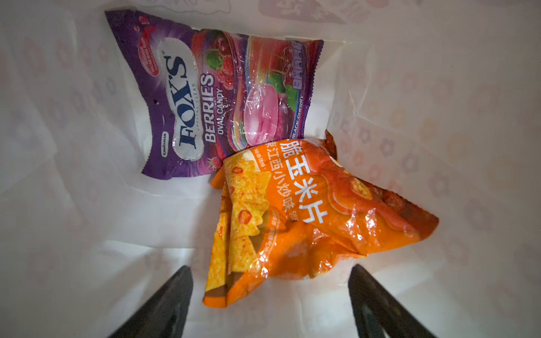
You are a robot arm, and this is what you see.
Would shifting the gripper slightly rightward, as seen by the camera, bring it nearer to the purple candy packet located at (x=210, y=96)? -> No
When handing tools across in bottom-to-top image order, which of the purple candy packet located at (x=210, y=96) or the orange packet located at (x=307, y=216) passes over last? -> The purple candy packet
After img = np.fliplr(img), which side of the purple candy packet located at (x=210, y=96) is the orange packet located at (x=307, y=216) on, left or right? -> Left
